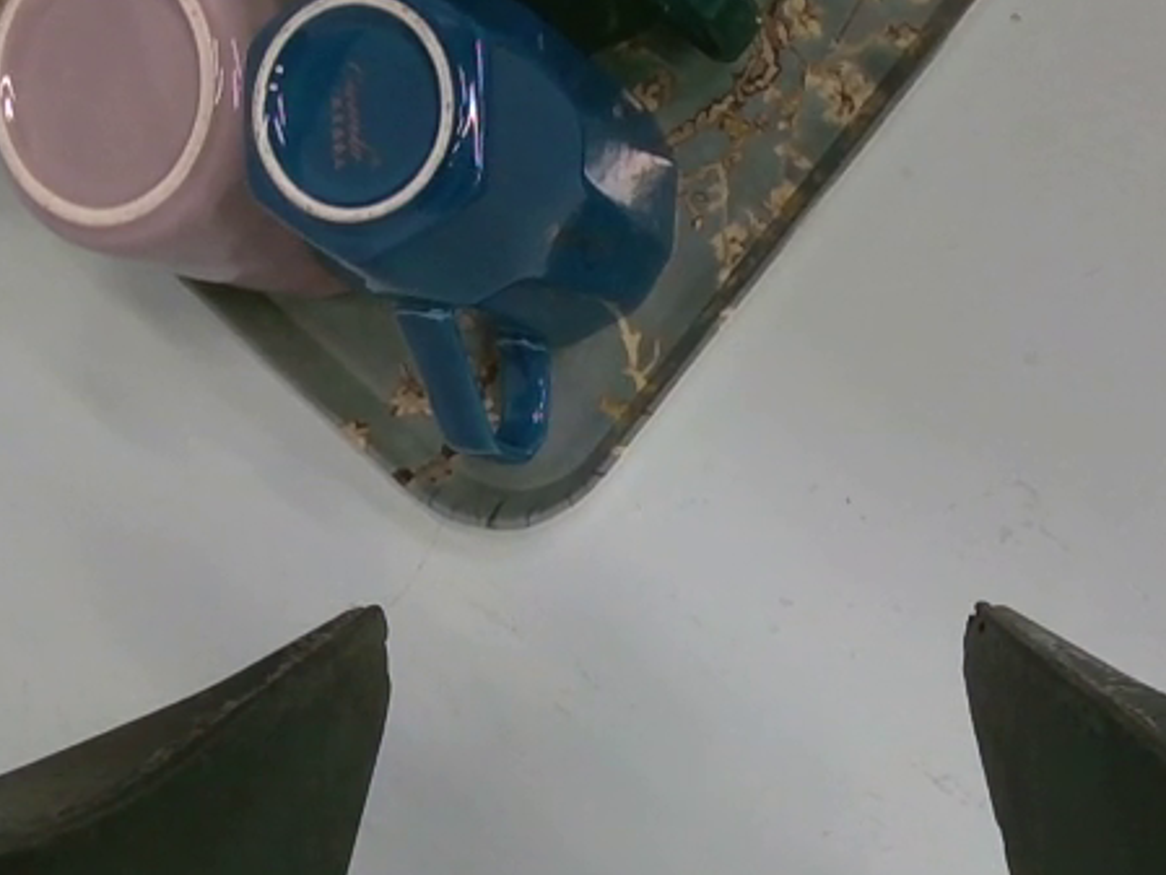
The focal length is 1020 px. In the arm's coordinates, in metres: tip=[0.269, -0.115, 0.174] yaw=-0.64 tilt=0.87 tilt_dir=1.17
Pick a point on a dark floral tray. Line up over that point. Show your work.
Dark floral tray: at (762, 131)
Going straight down, the gripper lands at: (823, 537)
Offset right in the image: about -0.017 m
Offset up in the image: about 0.121 m
Image right, in the arm's axes = (cos(yaw), sin(yaw)) = (cos(-0.64), sin(-0.64)) = (0.802, -0.597)
Image up, in the arm's axes = (-sin(yaw), cos(yaw)) = (0.597, 0.802)
Move = offset right * image right + offset up * image up = -0.017 * (0.802, -0.597) + 0.121 * (0.597, 0.802) = (0.059, 0.107) m
Target = tip + move = (0.269, -0.115) + (0.059, 0.107) = (0.328, -0.008) m
Length of the move = sqrt(0.059^2 + 0.107^2) = 0.122 m
Lined up already (within 0.02 m)? 0.122 >= 0.02, so no
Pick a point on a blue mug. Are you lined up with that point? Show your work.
Blue mug: at (437, 144)
Going straight down, the gripper lands at: (823, 537)
Offset right in the image: about -0.061 m
Offset up in the image: about 0.088 m
Image right, in the arm's axes = (cos(yaw), sin(yaw)) = (cos(-0.64), sin(-0.64)) = (0.802, -0.597)
Image up, in the arm's axes = (-sin(yaw), cos(yaw)) = (0.597, 0.802)
Move = offset right * image right + offset up * image up = -0.061 * (0.802, -0.597) + 0.088 * (0.597, 0.802) = (0.004, 0.107) m
Target = tip + move = (0.269, -0.115) + (0.004, 0.107) = (0.273, -0.008) m
Length of the move = sqrt(0.004^2 + 0.107^2) = 0.107 m
Lined up (within 0.02 m)? 0.107 >= 0.02, so no
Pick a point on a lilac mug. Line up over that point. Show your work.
Lilac mug: at (115, 81)
Going straight down, the gripper lands at: (823, 537)
Offset right in the image: about -0.165 m
Offset up in the image: about 0.120 m
Image right, in the arm's axes = (cos(yaw), sin(yaw)) = (cos(-0.64), sin(-0.64)) = (0.802, -0.597)
Image up, in the arm's axes = (-sin(yaw), cos(yaw)) = (0.597, 0.802)
Move = offset right * image right + offset up * image up = -0.165 * (0.802, -0.597) + 0.120 * (0.597, 0.802) = (-0.061, 0.195) m
Target = tip + move = (0.269, -0.115) + (-0.061, 0.195) = (0.208, 0.080) m
Length of the move = sqrt((-0.061)^2 + 0.195^2) = 0.204 m
Lined up already (within 0.02 m)? 0.204 >= 0.02, so no
